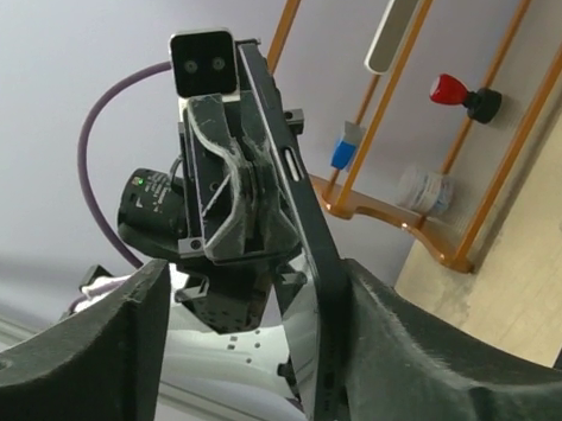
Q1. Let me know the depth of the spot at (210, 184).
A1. 11.5 inches

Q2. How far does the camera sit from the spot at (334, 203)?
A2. 23.4 inches

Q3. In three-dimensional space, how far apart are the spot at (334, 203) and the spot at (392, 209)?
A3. 5.3 inches

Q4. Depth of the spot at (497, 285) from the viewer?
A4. 20.0 inches

